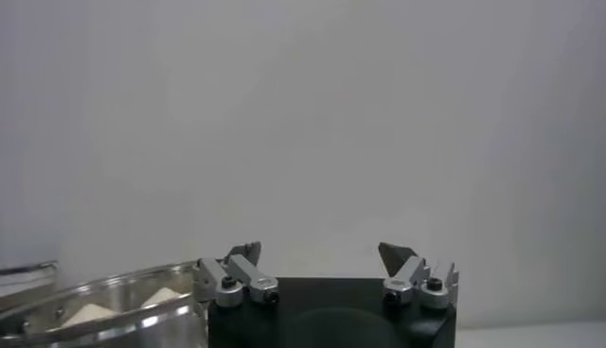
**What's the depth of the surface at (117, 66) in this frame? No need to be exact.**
Approx. 30 in

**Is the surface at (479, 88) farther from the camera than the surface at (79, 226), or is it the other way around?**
The surface at (79, 226)

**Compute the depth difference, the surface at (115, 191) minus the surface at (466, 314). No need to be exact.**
Approx. 9 in

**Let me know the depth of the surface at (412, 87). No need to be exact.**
Approx. 25 in

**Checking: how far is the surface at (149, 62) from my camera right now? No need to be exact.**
Approx. 29 in

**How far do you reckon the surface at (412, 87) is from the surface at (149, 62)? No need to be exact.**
Approx. 24 in

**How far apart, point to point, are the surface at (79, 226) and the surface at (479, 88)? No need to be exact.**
Approx. 41 in

